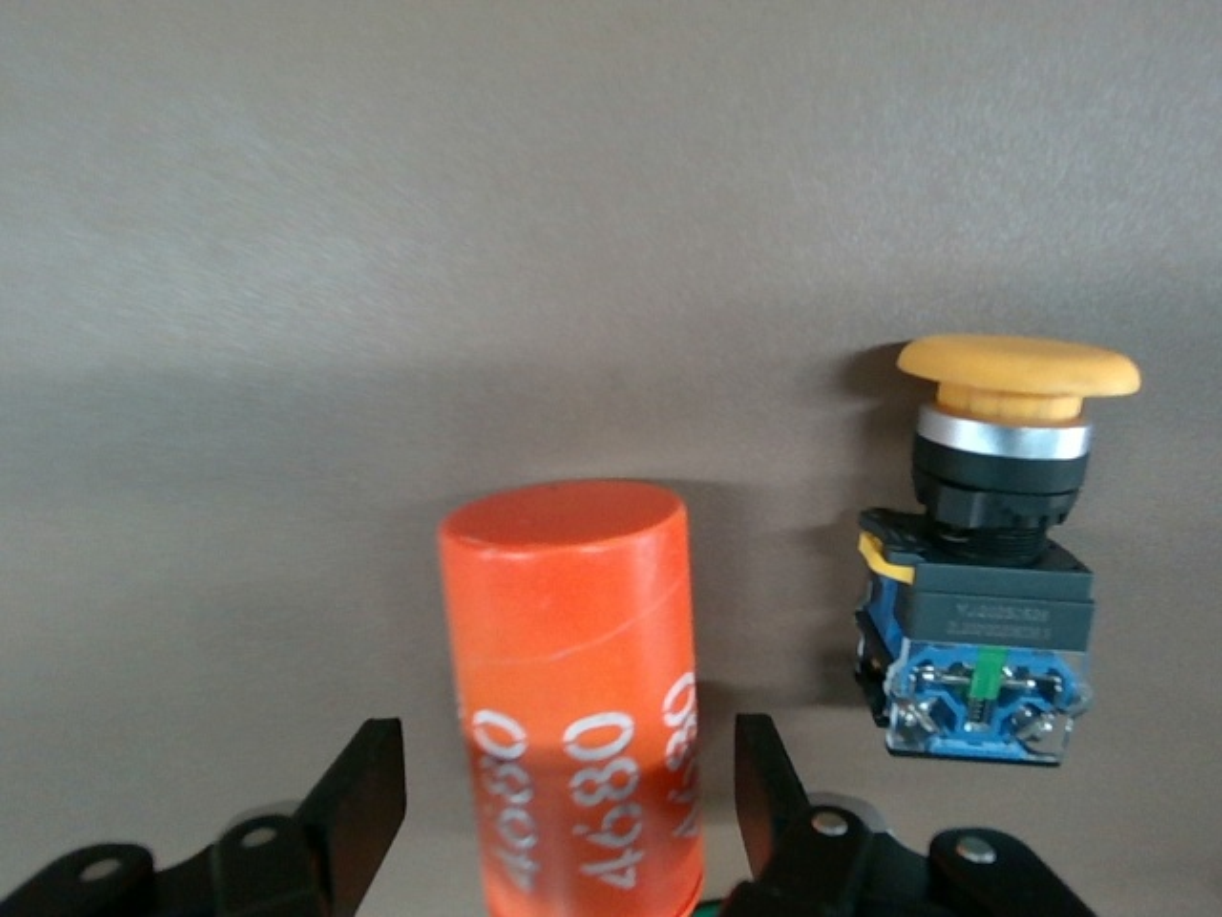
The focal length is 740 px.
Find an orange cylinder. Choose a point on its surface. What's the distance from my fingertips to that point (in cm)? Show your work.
Where the fingertips would meet: at (570, 746), depth ≈ 16.4 cm
Orange cylinder: at (566, 577), depth ≈ 12.0 cm
Forward = object depth - fingertip depth = 12.0 - 16.4 = -4.4 cm
Right of the fingertips ≈ 0.2 cm
Down from the fingertips ≈ -4.4 cm
Distance = √(forward² + right² + down²) = √((-4.4)² + 0.2² + (-4.4)²) = 6.2 cm
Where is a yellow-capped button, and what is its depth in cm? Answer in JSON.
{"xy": [995, 377], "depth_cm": 12.5}
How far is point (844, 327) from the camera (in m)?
0.147
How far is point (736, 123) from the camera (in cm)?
14.0
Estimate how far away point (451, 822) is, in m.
0.175
